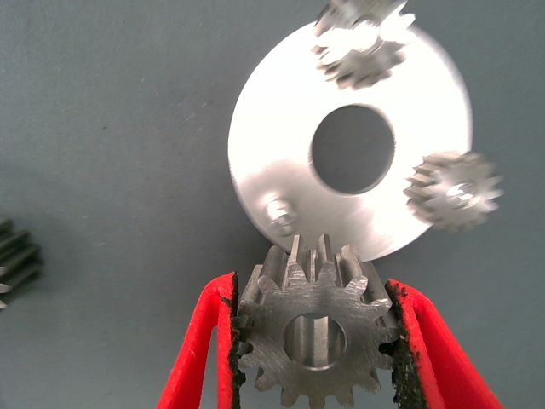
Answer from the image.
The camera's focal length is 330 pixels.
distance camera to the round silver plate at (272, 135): 7.2 inches
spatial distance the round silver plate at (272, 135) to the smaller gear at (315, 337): 4.7 inches
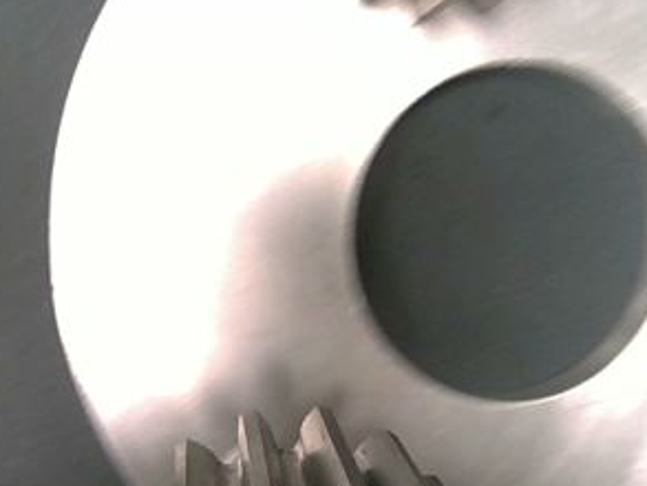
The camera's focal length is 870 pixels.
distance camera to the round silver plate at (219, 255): 5.1 inches
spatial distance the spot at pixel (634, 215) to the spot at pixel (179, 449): 3.5 inches
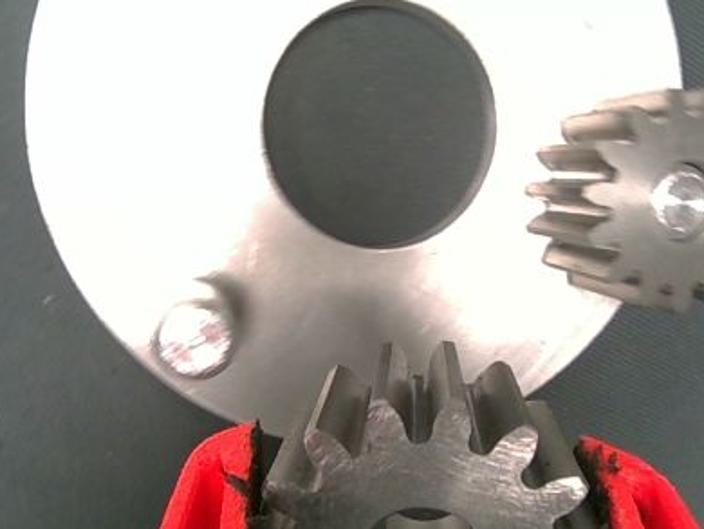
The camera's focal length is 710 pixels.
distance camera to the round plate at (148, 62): 5.5 inches
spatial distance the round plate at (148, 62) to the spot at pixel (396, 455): 3.9 inches
